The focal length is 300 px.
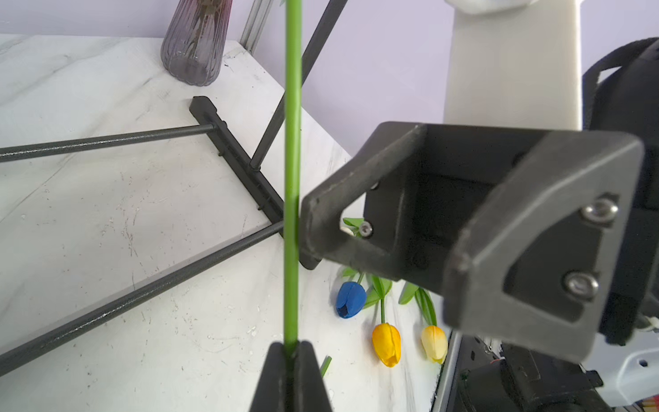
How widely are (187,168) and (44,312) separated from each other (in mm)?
218

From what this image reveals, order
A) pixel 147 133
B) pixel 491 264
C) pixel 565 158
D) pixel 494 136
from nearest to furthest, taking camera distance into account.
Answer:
pixel 491 264, pixel 565 158, pixel 494 136, pixel 147 133

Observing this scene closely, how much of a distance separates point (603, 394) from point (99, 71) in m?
0.694

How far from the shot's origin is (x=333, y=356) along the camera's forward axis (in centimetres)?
36.2

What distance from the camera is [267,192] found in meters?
0.426

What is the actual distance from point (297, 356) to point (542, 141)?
0.098m

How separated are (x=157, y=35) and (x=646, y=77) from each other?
2.257 feet

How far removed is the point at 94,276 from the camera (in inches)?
10.29

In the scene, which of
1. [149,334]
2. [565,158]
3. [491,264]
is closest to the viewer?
[491,264]

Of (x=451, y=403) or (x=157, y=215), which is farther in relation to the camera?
(x=451, y=403)

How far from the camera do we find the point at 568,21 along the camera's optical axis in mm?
108

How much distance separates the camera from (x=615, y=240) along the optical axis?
0.318ft

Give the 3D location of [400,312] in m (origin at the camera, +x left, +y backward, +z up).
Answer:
(-0.100, -0.469, -0.146)

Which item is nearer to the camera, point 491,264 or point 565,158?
point 491,264

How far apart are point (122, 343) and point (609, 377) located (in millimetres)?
441

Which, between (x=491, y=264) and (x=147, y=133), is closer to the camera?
(x=491, y=264)

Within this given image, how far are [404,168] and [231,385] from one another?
25.9 centimetres

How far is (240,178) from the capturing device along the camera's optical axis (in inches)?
17.27

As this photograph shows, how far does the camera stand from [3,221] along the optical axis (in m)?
0.240

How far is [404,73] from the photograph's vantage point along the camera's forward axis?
0.625 m

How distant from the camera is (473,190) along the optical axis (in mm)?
130

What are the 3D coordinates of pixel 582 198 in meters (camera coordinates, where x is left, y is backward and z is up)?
(-0.063, -0.085, 0.002)

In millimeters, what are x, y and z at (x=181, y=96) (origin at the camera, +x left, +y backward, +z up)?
(251, -475, 174)
